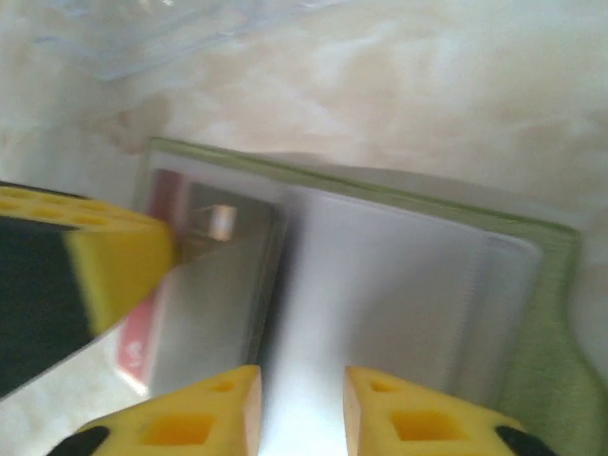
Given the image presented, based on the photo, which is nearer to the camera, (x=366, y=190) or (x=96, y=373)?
(x=366, y=190)

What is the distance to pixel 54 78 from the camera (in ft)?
0.724

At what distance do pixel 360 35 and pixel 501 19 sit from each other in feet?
0.127

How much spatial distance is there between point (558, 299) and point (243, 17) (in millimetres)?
135

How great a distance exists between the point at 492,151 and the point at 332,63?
56 mm

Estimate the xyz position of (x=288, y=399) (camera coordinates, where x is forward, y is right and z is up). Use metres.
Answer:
(0.124, -0.005, -0.054)

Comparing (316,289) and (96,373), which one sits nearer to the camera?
(316,289)

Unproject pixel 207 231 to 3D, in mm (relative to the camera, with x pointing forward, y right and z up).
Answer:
(136, -33, -1)

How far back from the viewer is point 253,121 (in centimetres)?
14.2

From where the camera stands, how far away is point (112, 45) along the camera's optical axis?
0.625ft

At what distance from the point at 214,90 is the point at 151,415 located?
12.1cm

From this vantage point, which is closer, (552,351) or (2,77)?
(552,351)

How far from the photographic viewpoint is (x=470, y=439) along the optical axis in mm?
60

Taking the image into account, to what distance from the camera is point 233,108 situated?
14.7 centimetres

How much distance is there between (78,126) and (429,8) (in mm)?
181

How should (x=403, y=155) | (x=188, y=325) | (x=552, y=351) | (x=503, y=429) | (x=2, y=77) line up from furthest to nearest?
(x=2, y=77) > (x=188, y=325) > (x=403, y=155) > (x=552, y=351) > (x=503, y=429)

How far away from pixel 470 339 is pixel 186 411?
70 mm

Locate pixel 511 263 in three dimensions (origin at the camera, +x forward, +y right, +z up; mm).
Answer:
(96, 50, -9)

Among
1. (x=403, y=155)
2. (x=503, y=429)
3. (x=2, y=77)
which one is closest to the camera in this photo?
(x=503, y=429)

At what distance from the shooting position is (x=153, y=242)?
0.443 ft

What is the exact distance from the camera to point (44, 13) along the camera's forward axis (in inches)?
9.00

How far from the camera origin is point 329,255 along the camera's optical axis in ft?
0.398

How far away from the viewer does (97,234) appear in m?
0.113
